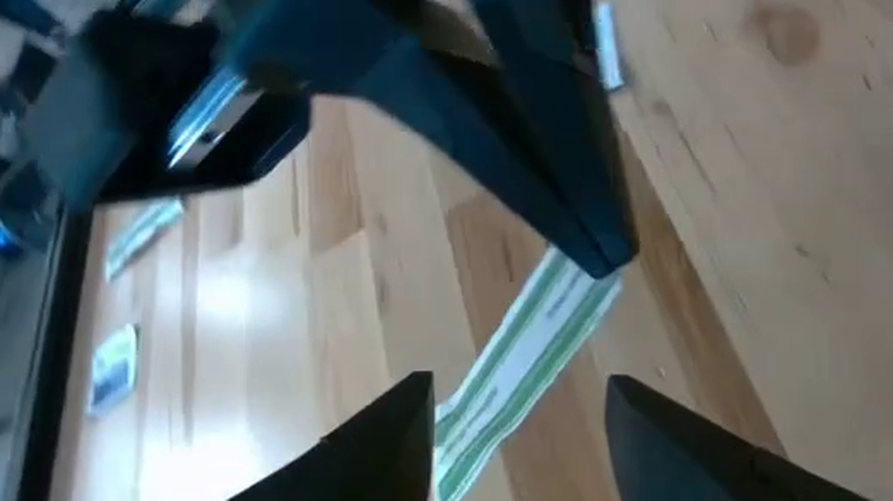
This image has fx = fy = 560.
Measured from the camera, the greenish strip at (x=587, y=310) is 4.9 in away.
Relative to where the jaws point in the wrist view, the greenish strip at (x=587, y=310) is 0.5 in up.
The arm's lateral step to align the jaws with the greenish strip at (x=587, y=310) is 0.6 in to the right.
